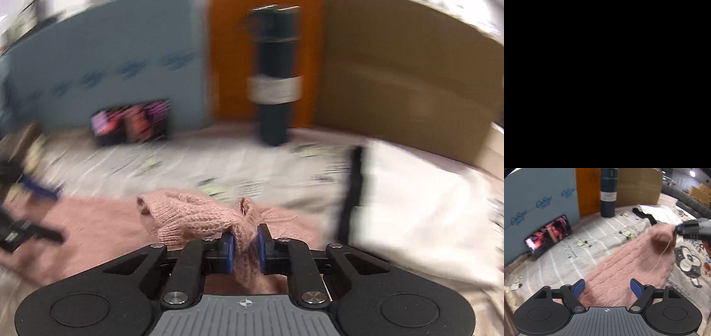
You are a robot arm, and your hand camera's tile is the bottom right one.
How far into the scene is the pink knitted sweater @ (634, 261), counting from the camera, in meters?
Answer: 0.218 meters
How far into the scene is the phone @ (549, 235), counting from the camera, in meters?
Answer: 0.257 meters
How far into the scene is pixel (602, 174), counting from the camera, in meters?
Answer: 0.253 meters
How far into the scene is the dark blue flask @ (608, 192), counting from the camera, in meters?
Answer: 0.309 meters
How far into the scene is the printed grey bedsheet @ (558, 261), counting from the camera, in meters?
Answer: 0.233 meters
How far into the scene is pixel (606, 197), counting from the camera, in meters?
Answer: 0.323 meters
